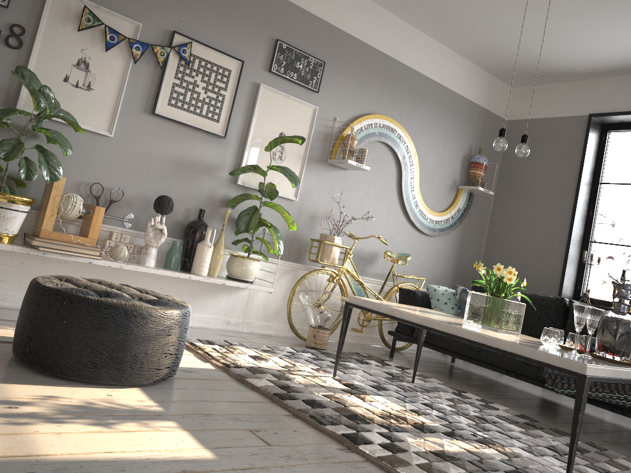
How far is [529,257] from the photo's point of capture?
227 inches

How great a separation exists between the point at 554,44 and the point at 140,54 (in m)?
3.60

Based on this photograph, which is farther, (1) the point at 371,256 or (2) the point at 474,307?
(1) the point at 371,256

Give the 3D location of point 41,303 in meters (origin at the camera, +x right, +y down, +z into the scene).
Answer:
(-1.11, 0.27, 2.32)

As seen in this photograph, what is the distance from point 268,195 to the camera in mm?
4037

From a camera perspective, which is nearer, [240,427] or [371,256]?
[240,427]

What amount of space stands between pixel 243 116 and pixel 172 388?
7.70 ft

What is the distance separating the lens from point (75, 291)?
2.34 m

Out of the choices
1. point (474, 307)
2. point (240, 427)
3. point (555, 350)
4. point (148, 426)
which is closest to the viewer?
point (148, 426)

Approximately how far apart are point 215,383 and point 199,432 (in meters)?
0.70

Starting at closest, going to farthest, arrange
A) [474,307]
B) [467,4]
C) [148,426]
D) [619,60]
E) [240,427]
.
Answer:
[148,426], [240,427], [474,307], [467,4], [619,60]

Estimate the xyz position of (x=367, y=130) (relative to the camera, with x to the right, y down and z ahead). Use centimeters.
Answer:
(46, -94, 498)

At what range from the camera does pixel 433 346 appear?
174 inches

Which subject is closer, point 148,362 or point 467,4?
point 148,362

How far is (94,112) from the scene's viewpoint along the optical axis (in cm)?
358

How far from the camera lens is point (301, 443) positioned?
86.0 inches

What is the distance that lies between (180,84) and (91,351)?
87.7 inches

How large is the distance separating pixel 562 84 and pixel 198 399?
201 inches

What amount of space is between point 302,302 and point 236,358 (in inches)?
43.6

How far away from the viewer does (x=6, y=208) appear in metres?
3.08

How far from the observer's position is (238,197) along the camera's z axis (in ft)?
13.8

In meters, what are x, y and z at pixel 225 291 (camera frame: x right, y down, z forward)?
(-0.68, 0.41, 4.33)

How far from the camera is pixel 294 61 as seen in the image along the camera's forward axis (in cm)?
445
